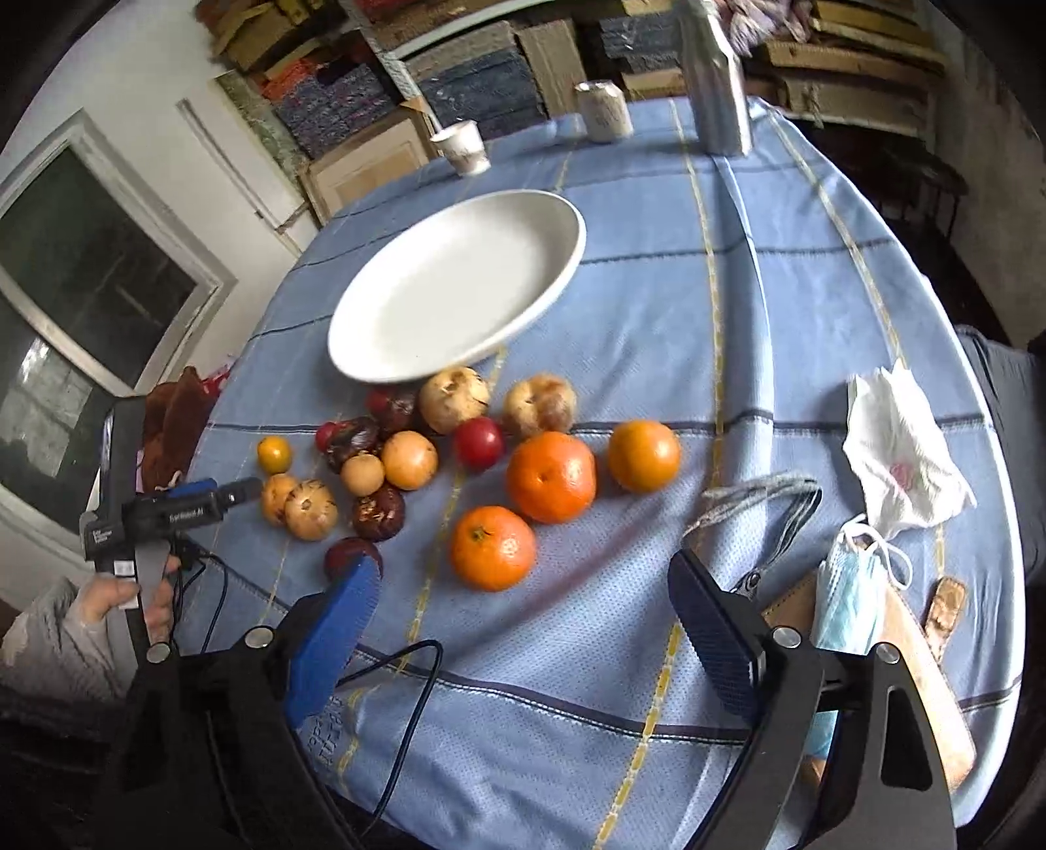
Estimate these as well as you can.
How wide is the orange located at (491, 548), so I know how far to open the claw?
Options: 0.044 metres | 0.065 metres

0.044 metres

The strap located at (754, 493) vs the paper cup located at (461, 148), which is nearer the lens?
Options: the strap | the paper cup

the strap

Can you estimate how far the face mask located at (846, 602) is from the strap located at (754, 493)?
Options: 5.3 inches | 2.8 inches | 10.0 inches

2.8 inches

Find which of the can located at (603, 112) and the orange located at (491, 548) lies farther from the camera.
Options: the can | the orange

the can

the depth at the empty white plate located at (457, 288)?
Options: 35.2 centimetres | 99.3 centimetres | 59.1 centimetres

35.2 centimetres

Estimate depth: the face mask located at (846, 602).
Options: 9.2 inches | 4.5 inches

4.5 inches

